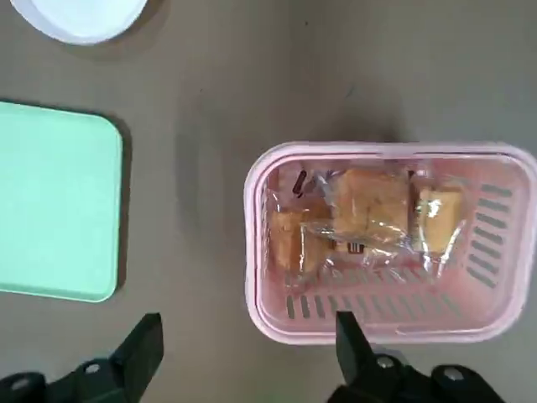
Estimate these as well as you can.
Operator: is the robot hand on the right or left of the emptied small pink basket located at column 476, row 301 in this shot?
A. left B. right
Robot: A
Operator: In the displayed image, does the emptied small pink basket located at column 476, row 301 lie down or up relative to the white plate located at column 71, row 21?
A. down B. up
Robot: A
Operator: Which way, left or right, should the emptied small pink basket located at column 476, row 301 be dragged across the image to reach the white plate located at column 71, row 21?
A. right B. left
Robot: B
